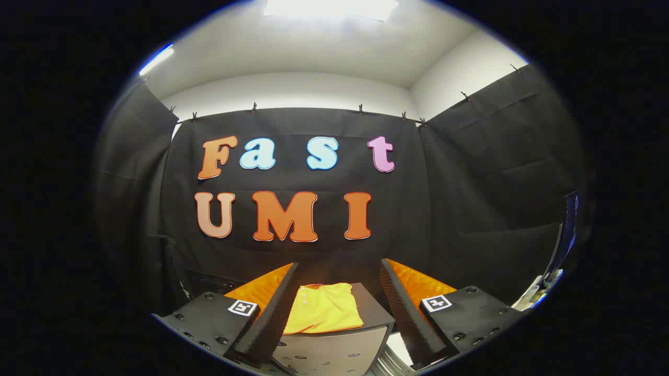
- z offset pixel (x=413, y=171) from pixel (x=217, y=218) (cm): 31
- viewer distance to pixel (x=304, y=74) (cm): 169
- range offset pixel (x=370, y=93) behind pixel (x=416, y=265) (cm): 81
